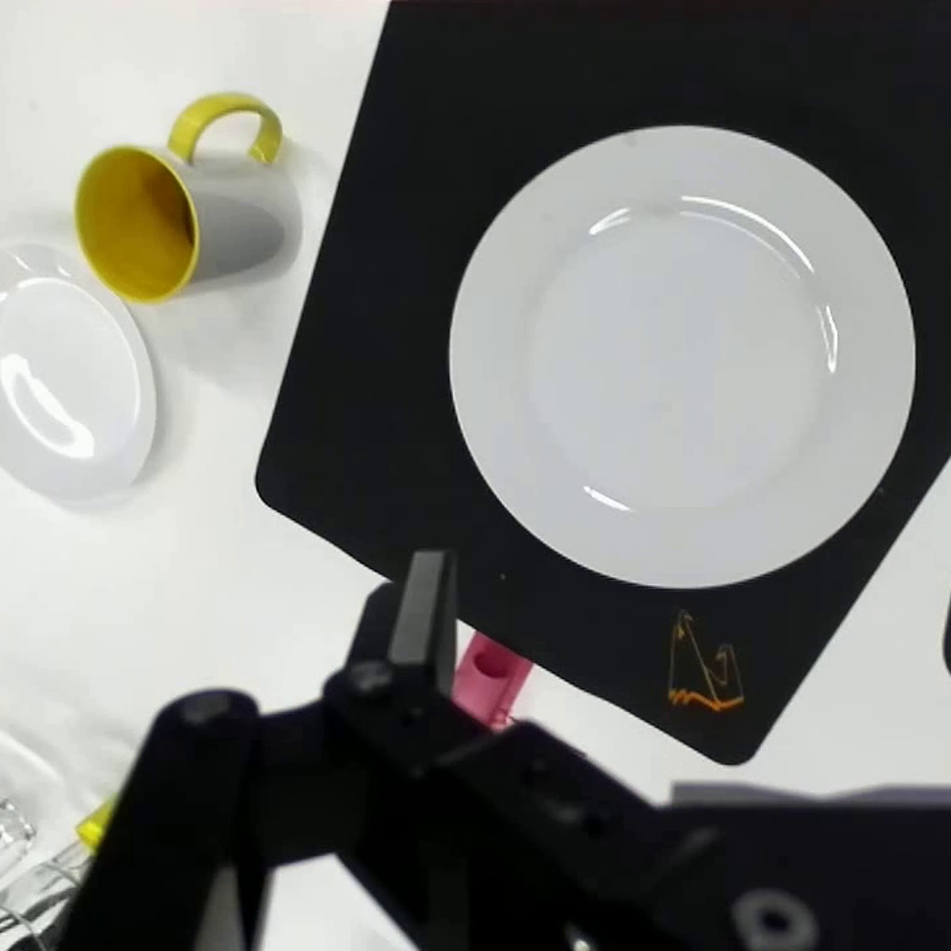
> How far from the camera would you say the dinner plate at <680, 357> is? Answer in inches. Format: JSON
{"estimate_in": 18.9}
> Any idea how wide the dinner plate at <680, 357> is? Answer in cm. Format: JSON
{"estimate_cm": 24.1}
